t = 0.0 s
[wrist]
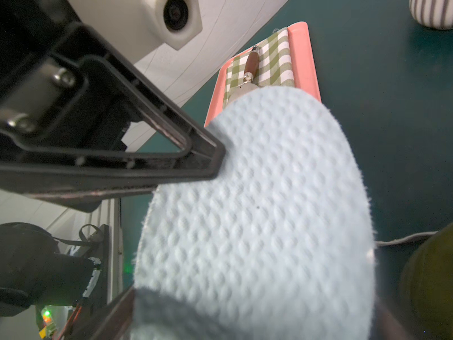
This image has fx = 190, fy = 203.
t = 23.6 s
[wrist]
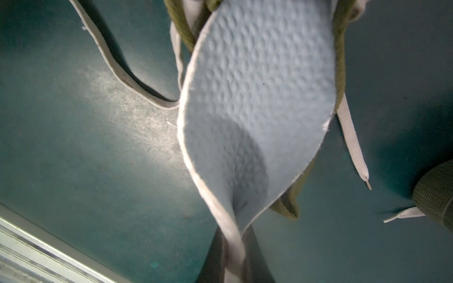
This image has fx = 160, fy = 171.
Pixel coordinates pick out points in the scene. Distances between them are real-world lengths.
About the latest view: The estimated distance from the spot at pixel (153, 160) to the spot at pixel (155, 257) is fourteen centimetres.
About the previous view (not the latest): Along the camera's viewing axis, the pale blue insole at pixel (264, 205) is six centimetres out.
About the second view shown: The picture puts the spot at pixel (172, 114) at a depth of sixteen centimetres.
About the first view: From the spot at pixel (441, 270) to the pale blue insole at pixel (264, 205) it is thirteen centimetres.
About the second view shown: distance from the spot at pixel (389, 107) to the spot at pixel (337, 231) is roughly sixteen centimetres
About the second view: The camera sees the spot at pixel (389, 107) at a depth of sixteen centimetres.
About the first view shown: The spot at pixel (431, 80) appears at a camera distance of twenty centimetres.
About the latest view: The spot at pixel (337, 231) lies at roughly twenty-two centimetres from the camera.
